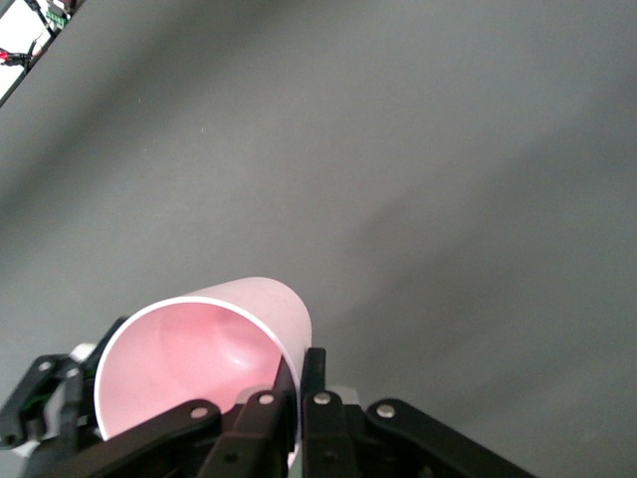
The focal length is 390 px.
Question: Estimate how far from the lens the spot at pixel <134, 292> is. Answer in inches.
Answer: 26.6

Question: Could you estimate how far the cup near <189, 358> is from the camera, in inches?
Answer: 7.6

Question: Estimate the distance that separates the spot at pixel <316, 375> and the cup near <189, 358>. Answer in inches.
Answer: 3.4

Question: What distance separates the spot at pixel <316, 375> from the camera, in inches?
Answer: 5.4

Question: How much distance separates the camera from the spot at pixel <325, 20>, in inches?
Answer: 20.4

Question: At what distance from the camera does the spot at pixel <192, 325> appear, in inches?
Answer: 7.8

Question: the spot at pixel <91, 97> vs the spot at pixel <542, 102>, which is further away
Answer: spot at pixel <91, 97>

